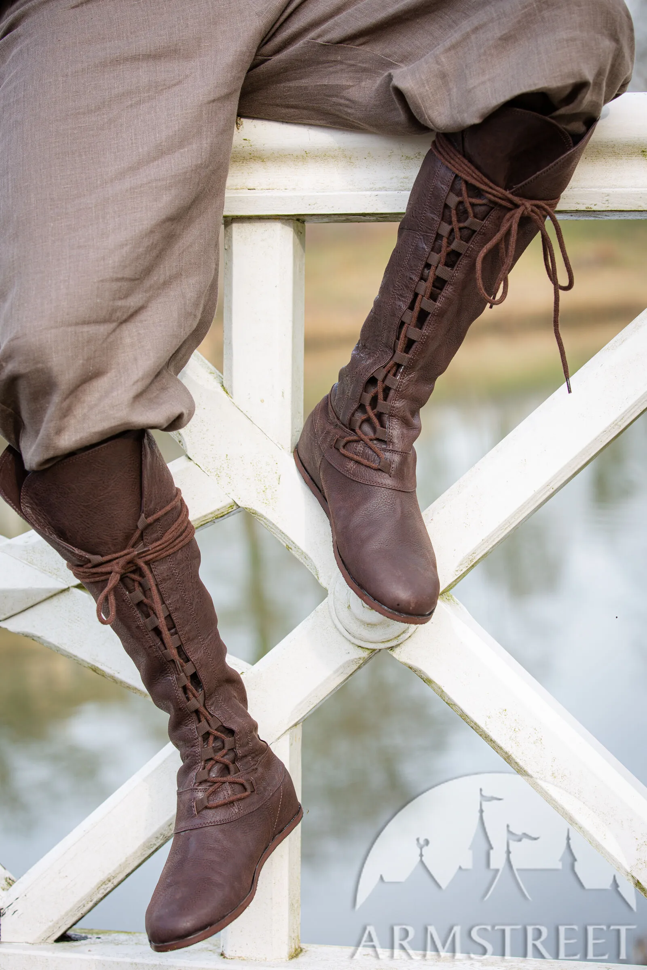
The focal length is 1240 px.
### How far into the scene is the brown leather boot at (x=422, y=342), counting from the camera?
1.20 m

### Please tell me how long the brown leather boot at (x=422, y=342) is.
0.47 m

### length the white painted wood beam at (x=275, y=417) please
0.77 m

